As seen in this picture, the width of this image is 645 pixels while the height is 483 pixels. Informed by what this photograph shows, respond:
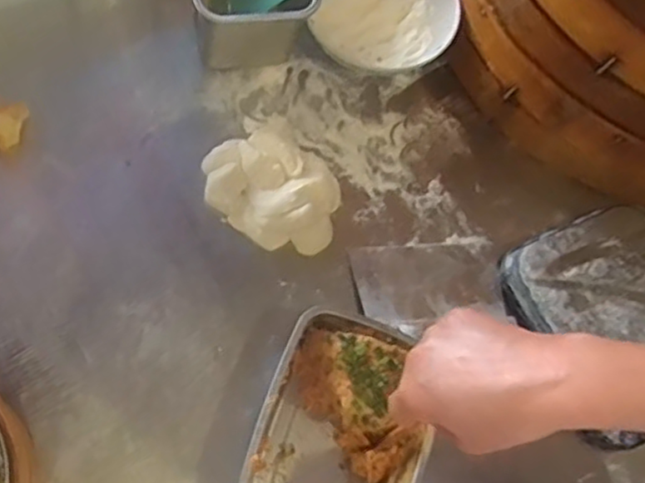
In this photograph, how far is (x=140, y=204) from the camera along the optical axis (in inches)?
24.46

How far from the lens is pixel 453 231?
2.245 feet

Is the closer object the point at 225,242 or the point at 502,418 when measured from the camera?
the point at 502,418

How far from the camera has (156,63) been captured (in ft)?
2.206

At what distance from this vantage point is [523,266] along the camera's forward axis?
65.3 cm

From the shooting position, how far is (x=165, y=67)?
67.6 centimetres

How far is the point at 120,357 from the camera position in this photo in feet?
1.852

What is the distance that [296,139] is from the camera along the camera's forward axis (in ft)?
2.246

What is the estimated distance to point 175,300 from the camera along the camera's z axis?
23.24 inches

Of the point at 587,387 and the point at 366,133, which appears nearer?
the point at 587,387

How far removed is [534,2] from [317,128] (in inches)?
8.46

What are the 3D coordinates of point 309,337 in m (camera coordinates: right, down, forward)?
(-0.015, 0.085, 0.567)

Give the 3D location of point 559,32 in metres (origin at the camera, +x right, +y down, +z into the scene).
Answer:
(0.191, -0.173, 0.618)

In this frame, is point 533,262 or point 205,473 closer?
point 205,473

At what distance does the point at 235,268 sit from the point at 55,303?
0.174m

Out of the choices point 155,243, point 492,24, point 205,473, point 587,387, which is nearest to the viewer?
point 587,387

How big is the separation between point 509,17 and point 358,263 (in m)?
0.258

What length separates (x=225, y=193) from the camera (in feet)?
2.045

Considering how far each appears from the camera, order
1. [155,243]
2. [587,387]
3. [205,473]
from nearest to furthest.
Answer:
1. [587,387]
2. [205,473]
3. [155,243]

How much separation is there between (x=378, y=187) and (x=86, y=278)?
304 mm

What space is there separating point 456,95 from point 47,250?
46.3 centimetres

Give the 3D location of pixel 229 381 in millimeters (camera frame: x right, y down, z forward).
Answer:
(-86, 127, 574)

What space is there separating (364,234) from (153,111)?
24.6 cm
